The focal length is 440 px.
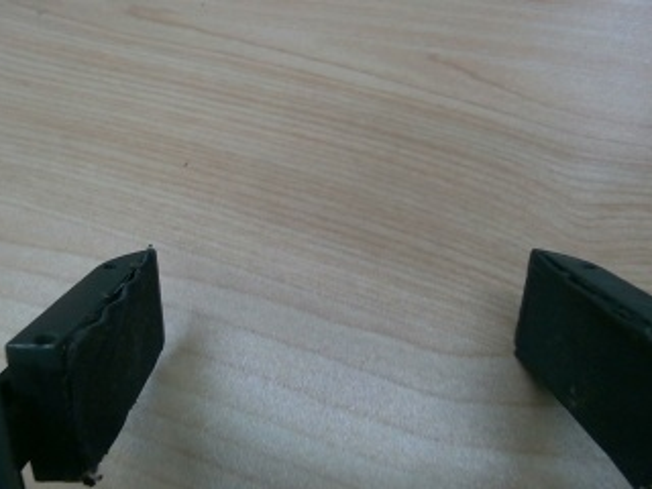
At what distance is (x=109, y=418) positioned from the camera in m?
0.068

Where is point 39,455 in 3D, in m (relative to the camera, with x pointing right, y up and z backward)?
(-0.041, -0.030, -0.061)

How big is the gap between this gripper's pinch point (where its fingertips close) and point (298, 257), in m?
0.010

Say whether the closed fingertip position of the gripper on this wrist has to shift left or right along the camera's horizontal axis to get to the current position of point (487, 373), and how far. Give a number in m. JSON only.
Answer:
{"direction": "right", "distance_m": 0.034}

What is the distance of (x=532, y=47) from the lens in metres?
0.154

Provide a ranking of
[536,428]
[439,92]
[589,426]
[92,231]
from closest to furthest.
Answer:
[589,426], [536,428], [92,231], [439,92]

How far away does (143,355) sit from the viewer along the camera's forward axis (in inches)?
3.24

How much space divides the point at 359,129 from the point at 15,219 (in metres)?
0.104

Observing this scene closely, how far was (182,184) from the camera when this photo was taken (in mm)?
127

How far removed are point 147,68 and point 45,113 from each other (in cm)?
3.7

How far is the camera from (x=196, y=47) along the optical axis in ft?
0.514

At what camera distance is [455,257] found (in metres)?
0.116

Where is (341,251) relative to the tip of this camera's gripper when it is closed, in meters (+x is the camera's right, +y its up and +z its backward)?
(0.002, 0.005, -0.004)

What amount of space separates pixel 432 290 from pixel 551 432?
0.039m

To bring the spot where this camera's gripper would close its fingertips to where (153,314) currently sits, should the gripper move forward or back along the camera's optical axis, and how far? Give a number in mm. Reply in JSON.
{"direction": "back", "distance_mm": 26}

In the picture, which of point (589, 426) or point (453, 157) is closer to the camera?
point (589, 426)

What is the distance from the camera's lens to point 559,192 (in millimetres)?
126

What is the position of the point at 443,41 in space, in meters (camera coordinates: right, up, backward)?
(0.041, 0.071, -0.156)

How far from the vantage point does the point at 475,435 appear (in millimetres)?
95

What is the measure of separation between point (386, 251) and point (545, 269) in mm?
43

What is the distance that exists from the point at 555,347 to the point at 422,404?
32mm

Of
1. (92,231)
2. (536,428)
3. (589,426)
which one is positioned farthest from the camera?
(92,231)

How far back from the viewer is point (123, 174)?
129 millimetres

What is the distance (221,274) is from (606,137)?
0.119 meters

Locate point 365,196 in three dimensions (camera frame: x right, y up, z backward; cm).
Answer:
(1.1, 1.3, -12.5)

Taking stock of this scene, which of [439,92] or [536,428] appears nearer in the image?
[536,428]

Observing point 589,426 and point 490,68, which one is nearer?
point 589,426
